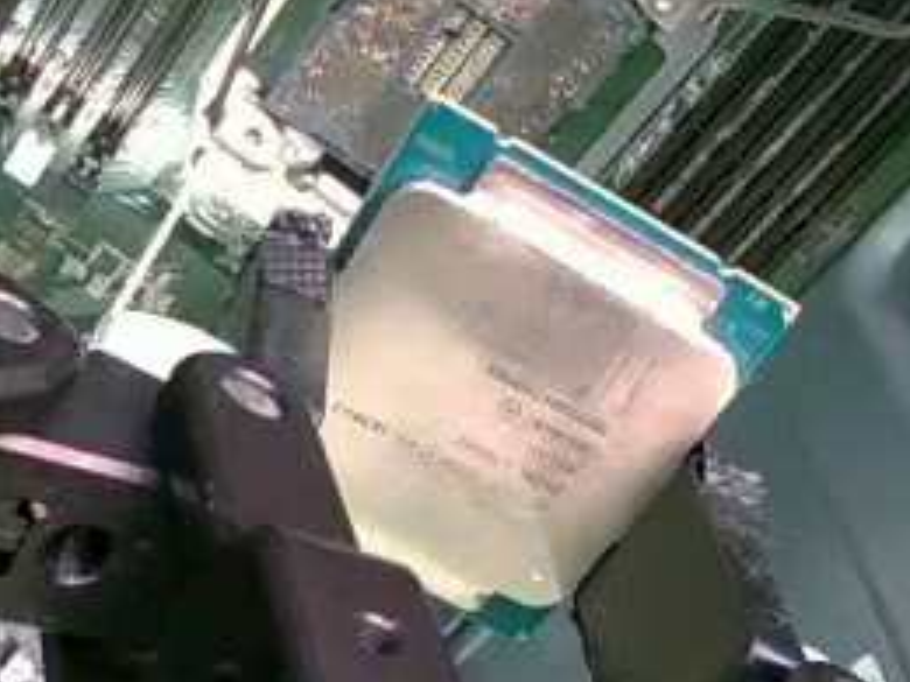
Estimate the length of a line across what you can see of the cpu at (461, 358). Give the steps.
Actual span ≈ 4.2 cm
Endpoints: (332, 282), (664, 478)
Span in the image = √((664 - 332)² + (478 - 282)²) = 386 px
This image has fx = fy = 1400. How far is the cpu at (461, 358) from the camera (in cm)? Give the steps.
Distance = focal length × actual span / span in the image = 1400 × 4.2 / 386 = 15.2 cm
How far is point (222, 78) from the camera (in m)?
0.270
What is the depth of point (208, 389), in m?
0.109
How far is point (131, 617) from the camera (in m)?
0.110
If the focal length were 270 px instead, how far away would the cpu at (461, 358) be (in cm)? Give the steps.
Distance = focal length × actual span / span in the image = 270 × 4.2 / 386 = 2.9 cm
